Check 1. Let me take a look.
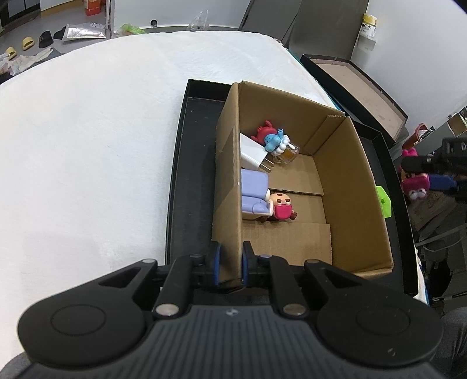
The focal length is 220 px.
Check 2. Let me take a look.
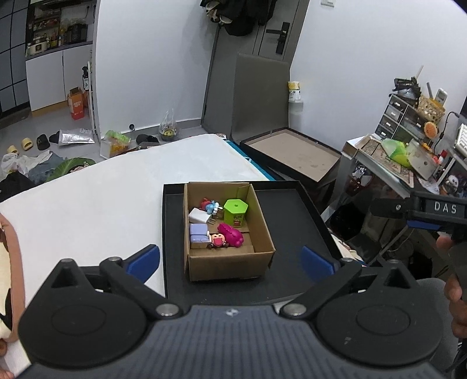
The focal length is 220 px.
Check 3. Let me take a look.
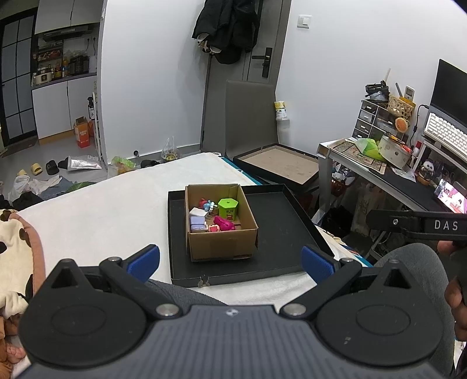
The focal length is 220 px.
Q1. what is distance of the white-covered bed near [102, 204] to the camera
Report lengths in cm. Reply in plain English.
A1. Looking through the camera, the white-covered bed near [102, 204] is about 62.2cm away.

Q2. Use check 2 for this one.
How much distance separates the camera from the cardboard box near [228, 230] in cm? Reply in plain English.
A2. The cardboard box near [228, 230] is at a depth of 46.7cm.

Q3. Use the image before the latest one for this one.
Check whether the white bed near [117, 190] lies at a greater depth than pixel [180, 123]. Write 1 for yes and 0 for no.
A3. 0

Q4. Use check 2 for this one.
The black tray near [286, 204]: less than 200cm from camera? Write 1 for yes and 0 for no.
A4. 1

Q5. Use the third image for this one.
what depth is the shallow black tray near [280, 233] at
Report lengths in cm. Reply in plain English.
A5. The shallow black tray near [280, 233] has a depth from the camera of 61.5cm.

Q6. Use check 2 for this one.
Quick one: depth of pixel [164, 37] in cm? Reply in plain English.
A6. Pixel [164, 37] lies at roughly 117.5cm from the camera.

